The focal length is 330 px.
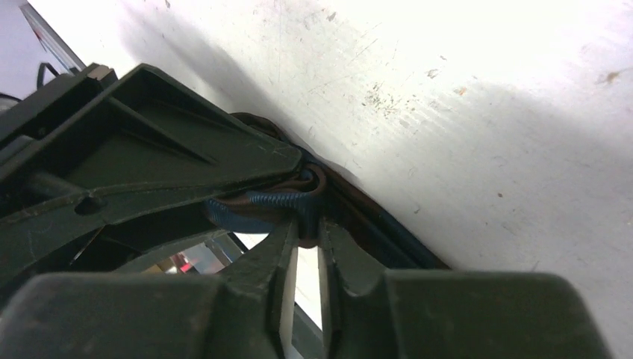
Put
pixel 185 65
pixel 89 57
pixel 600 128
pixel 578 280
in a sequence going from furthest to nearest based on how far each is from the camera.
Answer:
pixel 89 57 > pixel 185 65 > pixel 578 280 > pixel 600 128

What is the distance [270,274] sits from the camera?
0.259 ft

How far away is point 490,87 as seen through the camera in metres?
0.077

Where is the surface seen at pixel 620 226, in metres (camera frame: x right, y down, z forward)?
(0.070, 0.011, 0.073)

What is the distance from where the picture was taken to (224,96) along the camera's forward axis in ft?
0.601

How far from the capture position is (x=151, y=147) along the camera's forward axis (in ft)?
0.432

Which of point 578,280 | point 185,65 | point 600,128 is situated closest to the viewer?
point 600,128

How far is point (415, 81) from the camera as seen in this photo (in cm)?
9.1

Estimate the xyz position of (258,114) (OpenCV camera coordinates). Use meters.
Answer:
(-0.028, -0.033, 0.167)

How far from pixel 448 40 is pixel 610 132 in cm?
3.9

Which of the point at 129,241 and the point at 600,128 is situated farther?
the point at 129,241

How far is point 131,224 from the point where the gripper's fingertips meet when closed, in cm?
8.6

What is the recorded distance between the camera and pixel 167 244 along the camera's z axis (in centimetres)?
15.5

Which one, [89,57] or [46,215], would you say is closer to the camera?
[46,215]

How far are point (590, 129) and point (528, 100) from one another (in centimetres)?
1.3

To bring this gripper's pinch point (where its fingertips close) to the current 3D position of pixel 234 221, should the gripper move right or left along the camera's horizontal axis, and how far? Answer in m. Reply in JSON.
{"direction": "left", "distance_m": 0.031}

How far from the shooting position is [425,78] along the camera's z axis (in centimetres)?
8.8

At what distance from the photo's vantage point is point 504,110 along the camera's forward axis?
7.8 centimetres

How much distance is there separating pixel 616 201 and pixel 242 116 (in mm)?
145

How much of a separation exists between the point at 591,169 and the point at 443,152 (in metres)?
0.035

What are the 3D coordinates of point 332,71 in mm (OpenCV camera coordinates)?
(6, -37, 112)

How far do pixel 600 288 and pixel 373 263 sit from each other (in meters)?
0.059

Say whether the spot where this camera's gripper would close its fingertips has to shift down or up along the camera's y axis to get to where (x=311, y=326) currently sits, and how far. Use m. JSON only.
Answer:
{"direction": "down", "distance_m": 0.128}

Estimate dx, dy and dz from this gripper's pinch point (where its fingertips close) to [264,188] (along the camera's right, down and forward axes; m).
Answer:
(-0.018, -0.014, -0.014)

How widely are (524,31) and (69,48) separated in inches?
24.51

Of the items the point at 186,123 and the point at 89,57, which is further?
the point at 89,57

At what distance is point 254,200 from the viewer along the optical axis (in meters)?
0.131
